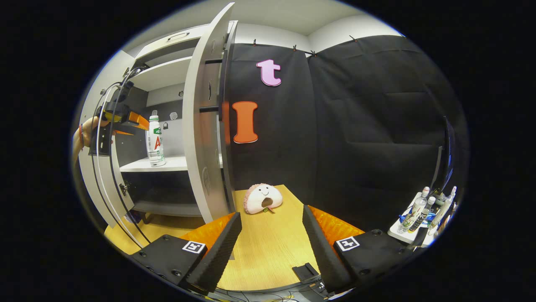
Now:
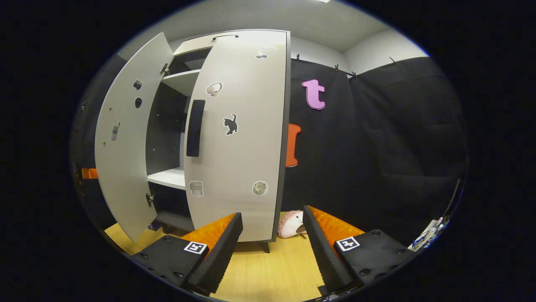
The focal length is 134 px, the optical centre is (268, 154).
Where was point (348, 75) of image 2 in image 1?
[307, 54]
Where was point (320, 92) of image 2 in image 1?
[275, 70]
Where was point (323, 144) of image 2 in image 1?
[281, 119]
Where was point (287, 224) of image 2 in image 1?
[251, 198]
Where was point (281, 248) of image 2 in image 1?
[249, 225]
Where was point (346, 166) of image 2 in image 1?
[308, 139]
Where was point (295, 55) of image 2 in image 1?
[251, 40]
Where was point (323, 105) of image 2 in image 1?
[278, 81]
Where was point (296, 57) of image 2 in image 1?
[253, 41]
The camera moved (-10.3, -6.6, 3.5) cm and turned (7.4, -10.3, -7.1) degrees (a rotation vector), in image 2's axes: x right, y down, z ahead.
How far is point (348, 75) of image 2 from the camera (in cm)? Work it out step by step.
Same point in image 1: (307, 54)
Lens distortion: too large to triangulate
Depth by eye ≈ 92.5 cm
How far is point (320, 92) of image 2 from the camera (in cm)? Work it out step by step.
Same point in image 1: (275, 70)
Lens distortion: too large to triangulate
Depth by eye ≈ 90.6 cm
